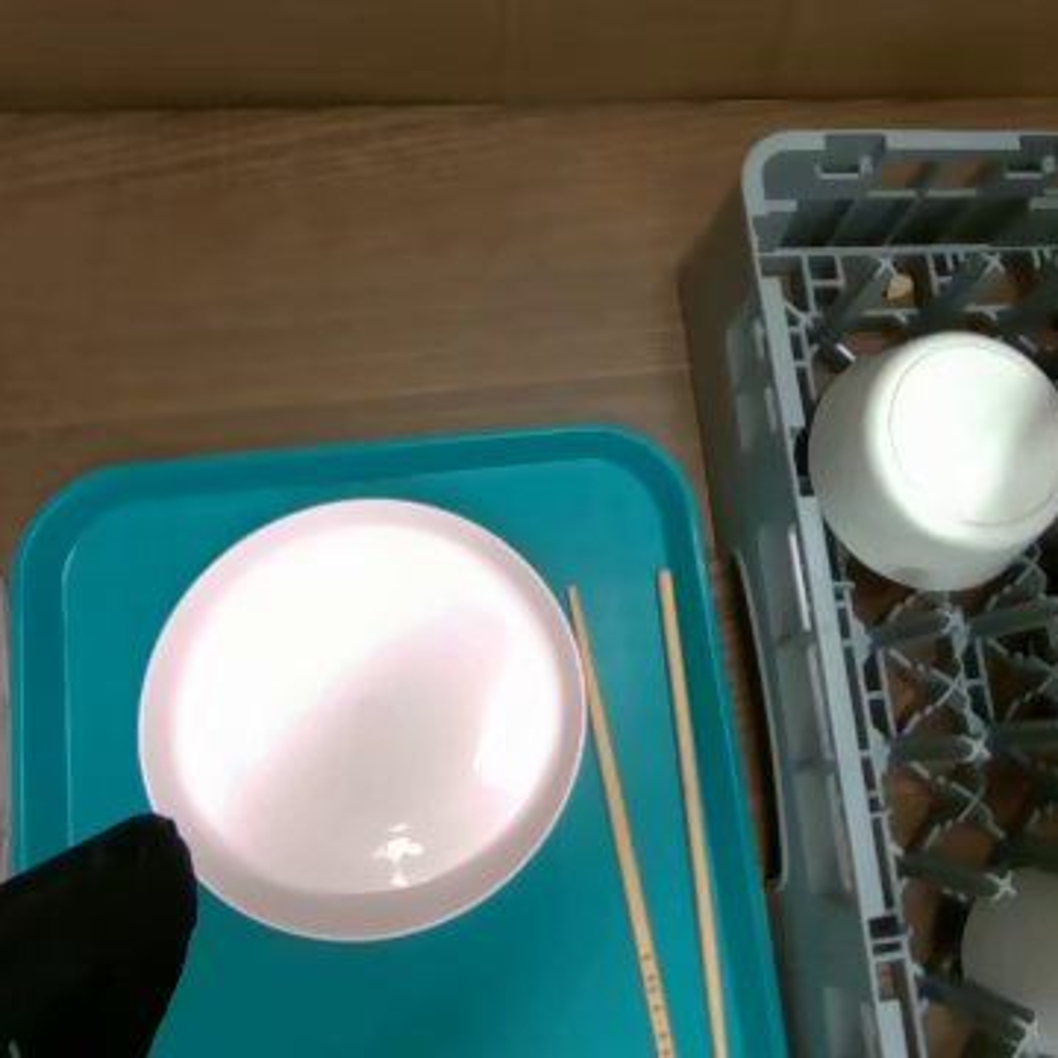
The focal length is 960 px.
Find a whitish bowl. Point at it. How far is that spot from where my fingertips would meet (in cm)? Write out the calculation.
Where the fingertips would meet: pixel (639, 870), depth ≈ 9.5 cm
Whitish bowl: pixel (368, 721), depth ≈ 42.6 cm
Ahead = object depth − fingertip depth = 42.6 − 9.5 = 33.1 cm
Right of the fingertips ≈ -12.4 cm
Down from the fingertips ≈ 5.1 cm
Distance = √(ahead² + right² + down²) = √(33.1² + (-12.4)² + 5.1²) = 35.7 cm
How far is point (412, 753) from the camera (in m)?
0.426
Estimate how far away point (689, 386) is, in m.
0.493
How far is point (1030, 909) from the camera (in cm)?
38.7
